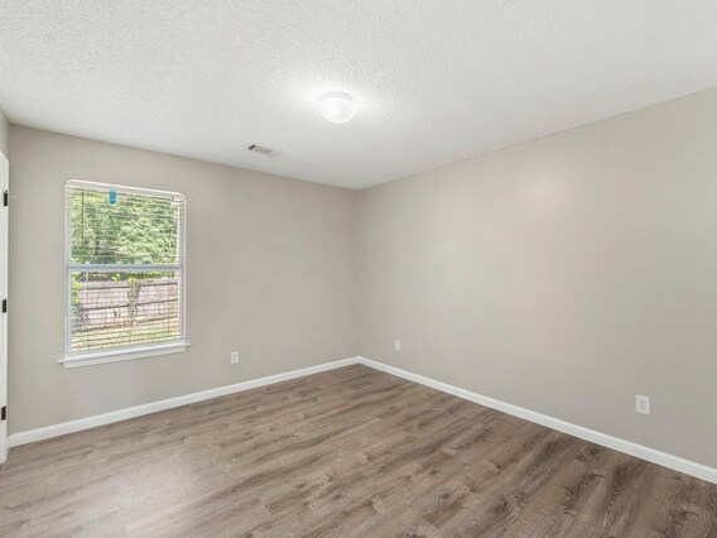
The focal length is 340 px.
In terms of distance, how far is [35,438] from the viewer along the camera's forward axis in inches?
112

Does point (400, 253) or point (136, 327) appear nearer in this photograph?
point (136, 327)

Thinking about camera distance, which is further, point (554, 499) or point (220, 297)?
point (220, 297)

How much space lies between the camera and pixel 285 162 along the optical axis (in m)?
3.75

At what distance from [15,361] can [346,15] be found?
3460 millimetres

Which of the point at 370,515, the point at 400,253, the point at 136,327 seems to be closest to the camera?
the point at 370,515

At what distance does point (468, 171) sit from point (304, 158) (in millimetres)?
1740

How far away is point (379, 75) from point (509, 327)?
8.08 feet

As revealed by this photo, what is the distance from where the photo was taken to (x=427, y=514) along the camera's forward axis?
6.25 ft

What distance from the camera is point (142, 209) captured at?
3346 mm

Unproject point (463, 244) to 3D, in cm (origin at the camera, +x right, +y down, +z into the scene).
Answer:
(114, -27, 361)

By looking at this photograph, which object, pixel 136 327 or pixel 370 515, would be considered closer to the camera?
pixel 370 515

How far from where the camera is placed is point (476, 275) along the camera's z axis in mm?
3485

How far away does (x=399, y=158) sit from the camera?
360 centimetres

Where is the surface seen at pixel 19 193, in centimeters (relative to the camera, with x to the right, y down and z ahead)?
(-267, -60, 281)

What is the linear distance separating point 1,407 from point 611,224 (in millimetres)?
4693

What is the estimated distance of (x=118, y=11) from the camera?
1597 millimetres

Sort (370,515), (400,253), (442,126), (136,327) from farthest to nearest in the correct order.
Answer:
(400,253), (136,327), (442,126), (370,515)

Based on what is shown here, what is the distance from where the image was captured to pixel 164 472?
7.76 ft

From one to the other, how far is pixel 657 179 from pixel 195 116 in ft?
11.2

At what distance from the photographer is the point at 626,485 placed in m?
2.09

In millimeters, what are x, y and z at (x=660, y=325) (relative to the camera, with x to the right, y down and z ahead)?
(2139, 396, 2314)

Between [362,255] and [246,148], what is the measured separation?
2.18 meters
